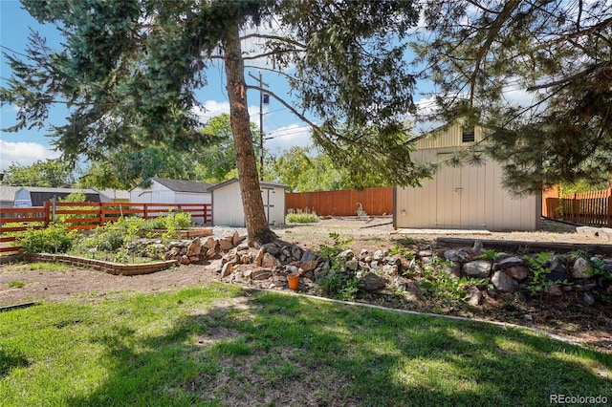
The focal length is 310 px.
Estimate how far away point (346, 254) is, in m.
4.809
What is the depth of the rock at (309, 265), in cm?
492.8
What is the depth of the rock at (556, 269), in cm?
382.0
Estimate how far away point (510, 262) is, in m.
4.020
